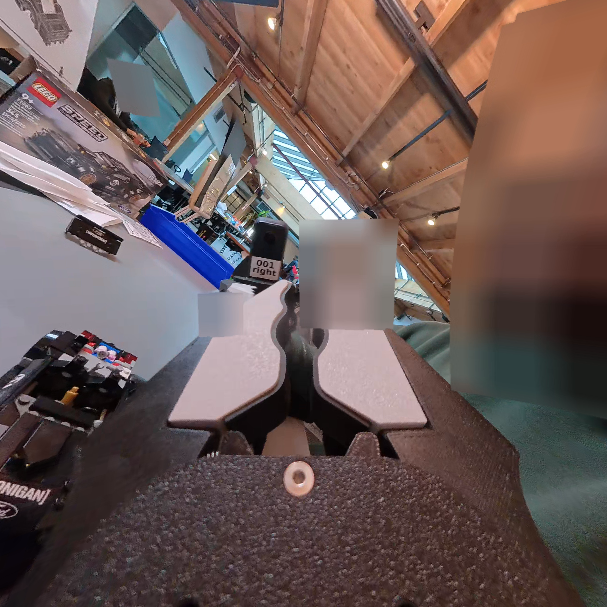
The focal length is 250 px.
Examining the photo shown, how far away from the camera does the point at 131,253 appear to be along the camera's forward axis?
491 mm

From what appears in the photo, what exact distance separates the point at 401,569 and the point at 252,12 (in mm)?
6019

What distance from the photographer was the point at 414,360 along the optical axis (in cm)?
8.1

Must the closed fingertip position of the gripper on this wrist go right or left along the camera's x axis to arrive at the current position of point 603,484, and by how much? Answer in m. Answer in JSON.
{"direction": "right", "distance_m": 0.198}

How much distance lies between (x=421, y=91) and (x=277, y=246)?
3.755 meters

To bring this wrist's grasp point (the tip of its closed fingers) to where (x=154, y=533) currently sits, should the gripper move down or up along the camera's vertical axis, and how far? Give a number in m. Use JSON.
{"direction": "down", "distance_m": 0.047}

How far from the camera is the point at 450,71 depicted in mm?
2496

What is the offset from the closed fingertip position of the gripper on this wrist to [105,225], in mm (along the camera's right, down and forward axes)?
(-378, -140, 345)

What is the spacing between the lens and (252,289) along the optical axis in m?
0.269

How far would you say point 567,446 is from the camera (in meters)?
0.191

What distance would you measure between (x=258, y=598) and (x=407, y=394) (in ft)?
0.170

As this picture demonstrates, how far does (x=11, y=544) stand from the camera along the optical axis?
0.107 meters

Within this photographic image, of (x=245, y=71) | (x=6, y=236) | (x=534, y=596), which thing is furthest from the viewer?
(x=245, y=71)

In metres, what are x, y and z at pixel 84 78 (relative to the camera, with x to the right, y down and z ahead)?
(-2.293, -2.363, 2.672)

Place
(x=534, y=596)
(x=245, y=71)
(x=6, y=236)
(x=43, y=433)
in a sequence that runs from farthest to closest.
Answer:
(x=245, y=71), (x=6, y=236), (x=43, y=433), (x=534, y=596)

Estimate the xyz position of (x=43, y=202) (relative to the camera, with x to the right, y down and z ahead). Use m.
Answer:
(-0.396, -0.153, 0.387)

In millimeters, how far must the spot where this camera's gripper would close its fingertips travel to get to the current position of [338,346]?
63

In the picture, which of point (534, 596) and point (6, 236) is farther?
point (6, 236)

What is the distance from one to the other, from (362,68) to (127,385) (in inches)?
174.16

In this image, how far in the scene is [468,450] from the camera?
2.28 inches

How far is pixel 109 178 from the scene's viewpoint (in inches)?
21.63

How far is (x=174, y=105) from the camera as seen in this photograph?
4981 millimetres

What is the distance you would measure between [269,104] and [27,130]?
5596mm

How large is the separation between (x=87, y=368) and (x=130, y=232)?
482mm

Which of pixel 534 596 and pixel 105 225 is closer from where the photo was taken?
pixel 534 596

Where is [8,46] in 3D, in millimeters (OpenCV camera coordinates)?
(-289, -251, 249)

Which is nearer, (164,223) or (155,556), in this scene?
(155,556)
